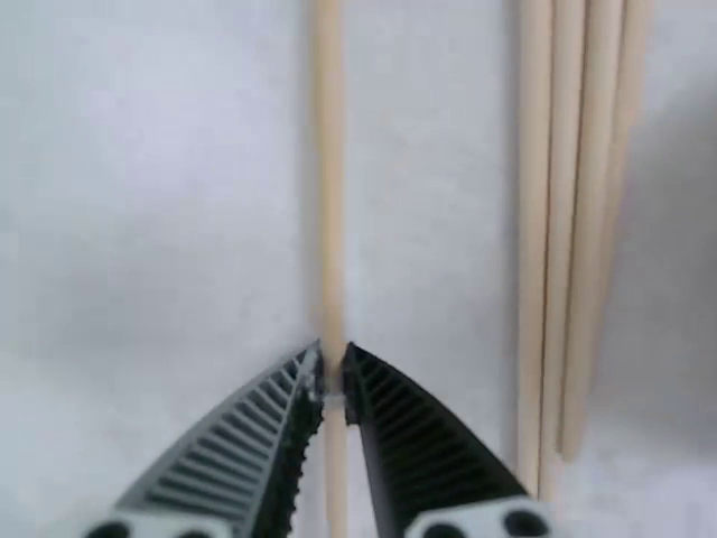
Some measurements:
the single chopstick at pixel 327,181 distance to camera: 4.8 inches.
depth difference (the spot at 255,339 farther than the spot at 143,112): 0.9 inches.
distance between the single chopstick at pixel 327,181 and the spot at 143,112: 1.8 inches.
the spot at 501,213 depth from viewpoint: 5.0 inches.
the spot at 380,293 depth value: 5.3 inches.
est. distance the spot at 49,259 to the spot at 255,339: 2.2 inches.
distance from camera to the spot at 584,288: 5.1 inches.
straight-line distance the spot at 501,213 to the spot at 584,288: 1.1 inches.
